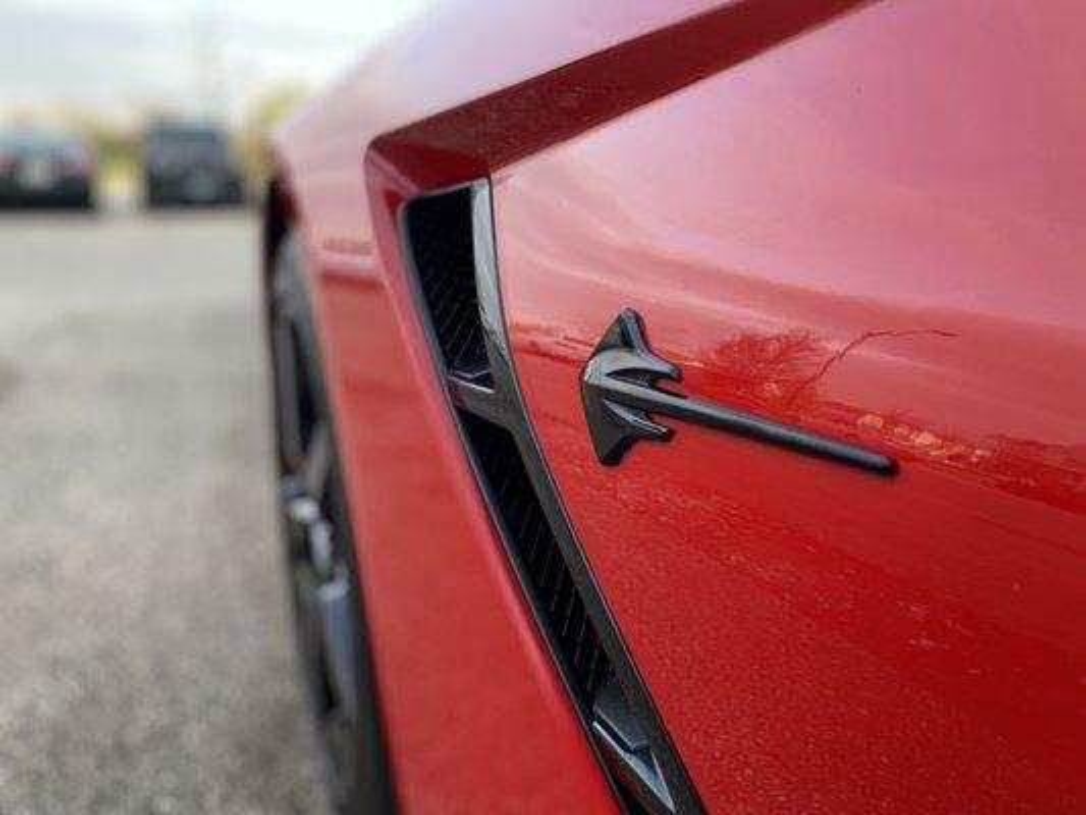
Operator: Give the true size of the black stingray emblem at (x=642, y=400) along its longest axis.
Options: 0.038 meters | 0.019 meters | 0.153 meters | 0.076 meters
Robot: 0.153 meters
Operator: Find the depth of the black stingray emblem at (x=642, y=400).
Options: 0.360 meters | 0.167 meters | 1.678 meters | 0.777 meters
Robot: 0.777 meters
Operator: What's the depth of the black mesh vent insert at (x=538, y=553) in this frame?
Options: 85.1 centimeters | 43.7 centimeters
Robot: 85.1 centimeters
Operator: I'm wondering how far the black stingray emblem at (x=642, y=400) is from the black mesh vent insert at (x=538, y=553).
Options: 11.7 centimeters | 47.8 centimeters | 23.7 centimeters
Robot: 11.7 centimeters
